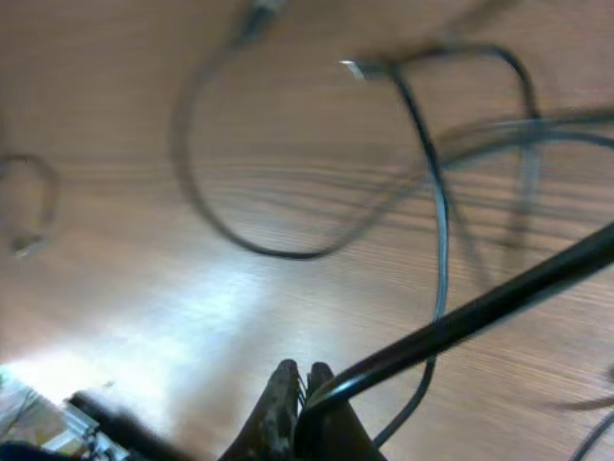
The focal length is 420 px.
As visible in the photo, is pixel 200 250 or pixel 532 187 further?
pixel 200 250

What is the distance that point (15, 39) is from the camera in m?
0.47

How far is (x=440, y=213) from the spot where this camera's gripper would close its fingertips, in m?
0.17

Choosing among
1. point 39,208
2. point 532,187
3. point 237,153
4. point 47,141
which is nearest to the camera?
point 532,187

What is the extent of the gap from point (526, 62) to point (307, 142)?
0.445 feet

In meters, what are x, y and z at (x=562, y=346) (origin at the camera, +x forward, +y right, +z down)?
(0.220, 0.137, 0.062)

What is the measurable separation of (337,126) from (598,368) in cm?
19.8

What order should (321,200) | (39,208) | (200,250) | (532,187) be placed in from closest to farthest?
(532,187) → (321,200) → (200,250) → (39,208)

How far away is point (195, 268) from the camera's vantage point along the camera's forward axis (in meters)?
0.39

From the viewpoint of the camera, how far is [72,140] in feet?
1.50

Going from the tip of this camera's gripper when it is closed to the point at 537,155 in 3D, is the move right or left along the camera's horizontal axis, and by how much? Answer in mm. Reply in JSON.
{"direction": "right", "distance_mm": 115}

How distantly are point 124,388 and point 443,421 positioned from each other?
0.42m

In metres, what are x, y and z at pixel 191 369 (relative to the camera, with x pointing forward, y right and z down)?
(0.430, -0.120, 0.144)

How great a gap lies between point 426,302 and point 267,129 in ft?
0.53

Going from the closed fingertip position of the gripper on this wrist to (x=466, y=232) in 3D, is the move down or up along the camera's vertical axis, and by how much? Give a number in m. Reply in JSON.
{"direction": "up", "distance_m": 0.034}

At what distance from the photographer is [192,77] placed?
0.33m

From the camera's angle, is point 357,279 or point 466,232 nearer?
point 466,232

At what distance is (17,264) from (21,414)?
227.1cm

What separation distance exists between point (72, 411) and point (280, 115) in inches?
22.61

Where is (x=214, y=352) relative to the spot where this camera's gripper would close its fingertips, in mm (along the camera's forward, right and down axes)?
(305, -89, 83)

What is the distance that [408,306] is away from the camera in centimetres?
26.7

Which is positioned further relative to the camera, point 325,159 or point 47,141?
point 47,141

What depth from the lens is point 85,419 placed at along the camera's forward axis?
581mm

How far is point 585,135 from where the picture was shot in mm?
193

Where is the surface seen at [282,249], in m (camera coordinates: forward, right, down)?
(0.317, -0.019, 0.014)

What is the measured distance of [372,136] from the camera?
0.831 ft

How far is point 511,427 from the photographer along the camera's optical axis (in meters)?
0.25
